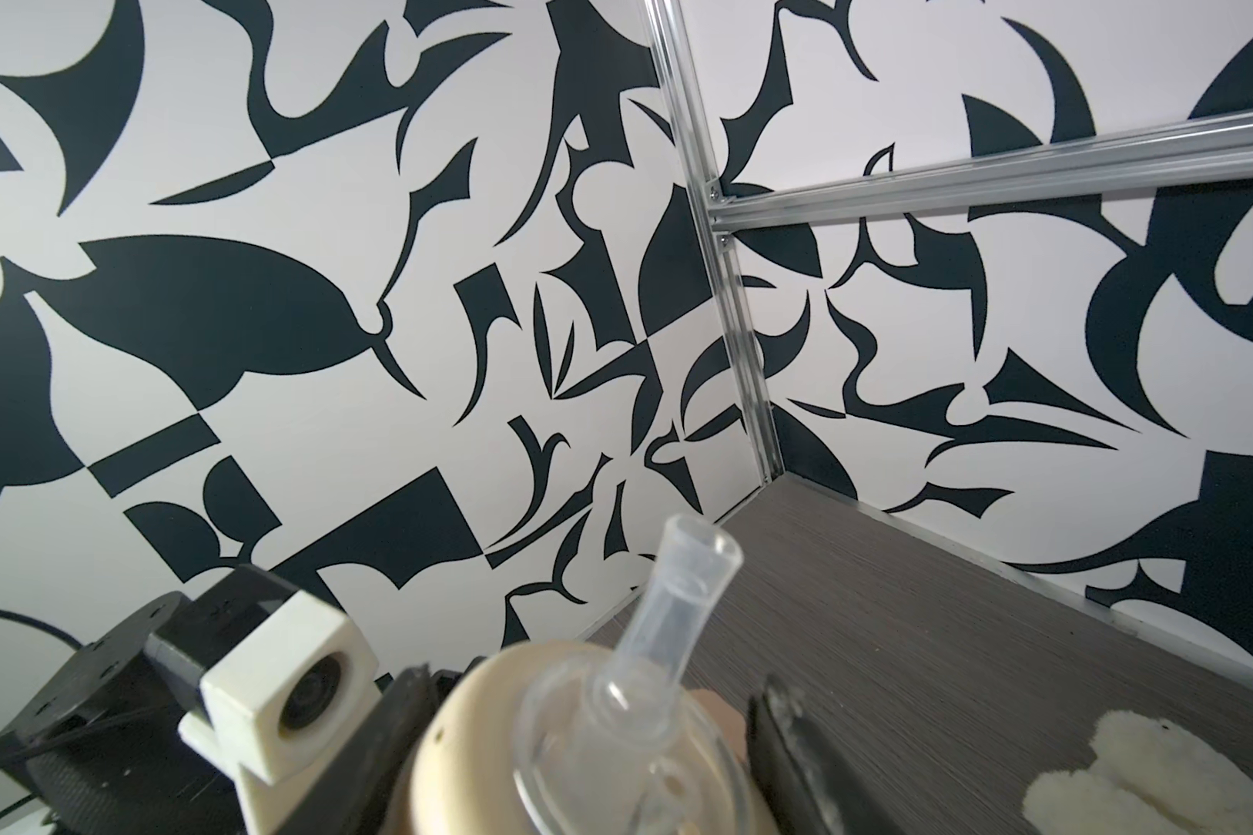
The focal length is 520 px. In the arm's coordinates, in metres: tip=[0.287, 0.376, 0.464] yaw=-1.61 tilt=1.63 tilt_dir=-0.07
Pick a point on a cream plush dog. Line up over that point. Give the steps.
Cream plush dog: at (1162, 799)
Going straight down, the gripper lands at: (612, 697)
Offset right in the picture ≈ 0.223 m
Offset up in the picture ≈ 0.128 m (as if seen from straight overhead; perspective puts the point's pixel below the landing spot)
Picture right, in the arm's axes = (cos(yaw), sin(yaw)) = (cos(-1.61), sin(-1.61)) = (-0.039, -0.999)
Picture up, in the arm's axes = (-sin(yaw), cos(yaw)) = (0.999, -0.039)
Move = offset right × picture right + offset up × picture up = 0.223 × (-0.039, -0.999) + 0.128 × (0.999, -0.039) = (0.119, -0.228) m
Target = tip + move = (0.287, 0.376) + (0.119, -0.228) = (0.406, 0.148) m
Distance to move = √(0.119² + (-0.228)²) = 0.257 m
Lined up already (within 0.02 m)? 0.257 ≥ 0.02, so no
